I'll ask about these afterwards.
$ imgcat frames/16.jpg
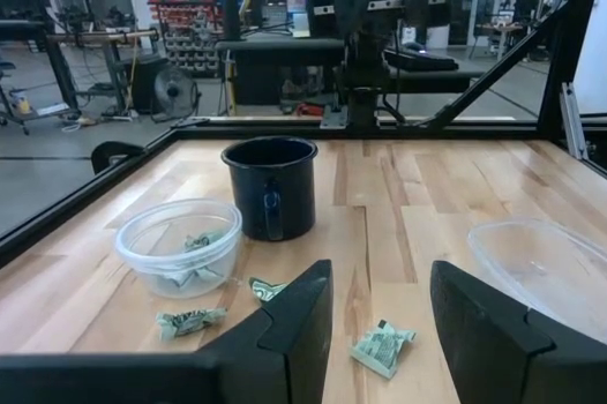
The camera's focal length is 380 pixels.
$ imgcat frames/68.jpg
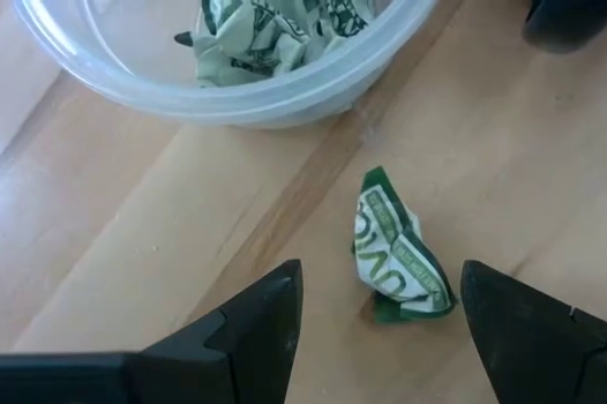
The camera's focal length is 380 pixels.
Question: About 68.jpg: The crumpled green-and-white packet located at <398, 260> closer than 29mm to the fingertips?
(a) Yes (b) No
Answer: (a)

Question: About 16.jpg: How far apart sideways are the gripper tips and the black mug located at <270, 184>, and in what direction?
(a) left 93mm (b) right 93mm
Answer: (a)

